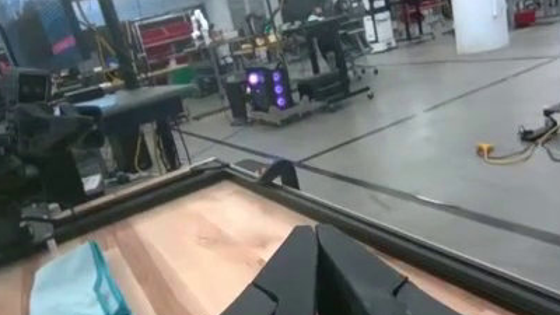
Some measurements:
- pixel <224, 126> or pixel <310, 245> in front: Pixel <310, 245>.
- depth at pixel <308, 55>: 528 cm.
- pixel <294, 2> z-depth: 517 cm.
